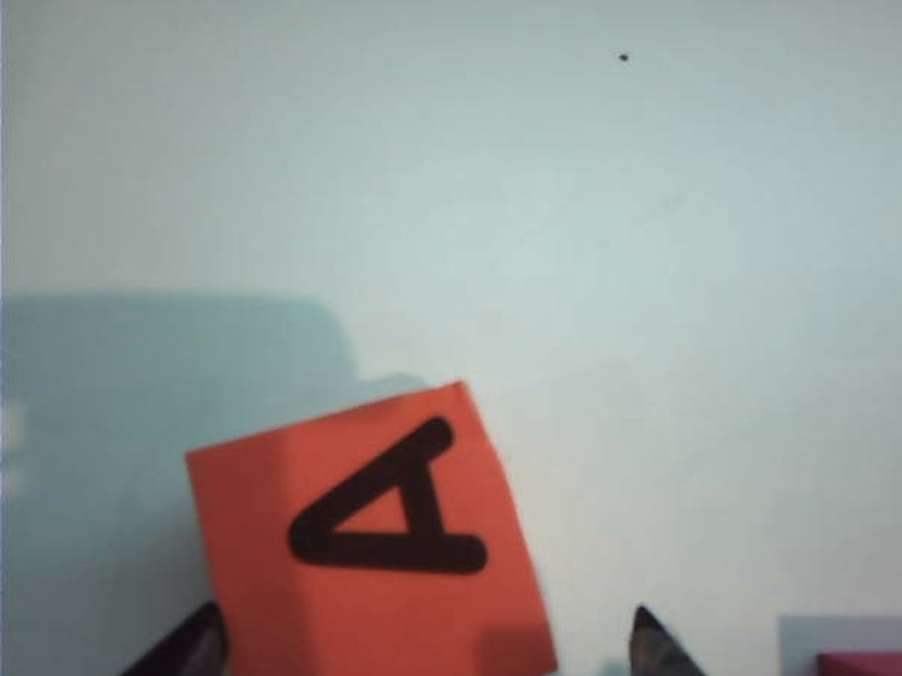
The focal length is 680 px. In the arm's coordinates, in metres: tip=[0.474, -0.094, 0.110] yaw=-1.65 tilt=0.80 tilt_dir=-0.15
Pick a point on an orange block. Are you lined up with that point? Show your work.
Orange block: at (369, 563)
Going straight down, the gripper lands at: (424, 625)
Error right in the image ≈ -0.009 m
Error up in the image ≈ 0.008 m
Image right, in the arm's axes = (cos(yaw), sin(yaw)) = (cos(-1.65), sin(-1.65)) = (-0.079, -0.997)
Image up, in the arm's axes = (-sin(yaw), cos(yaw)) = (0.997, -0.079)
Move = error right × image right + error up × image up = -0.009 × (-0.079, -0.997) + 0.008 × (0.997, -0.079) = (0.009, 0.008) m
Goal = tip + move = (0.474, -0.094) + (0.009, 0.008) = (0.483, -0.086) m
Length of the move = √(0.009² + 0.008²) = 0.012 m
Lined up (within 0.02 m)? 0.012 < 0.02, so yes
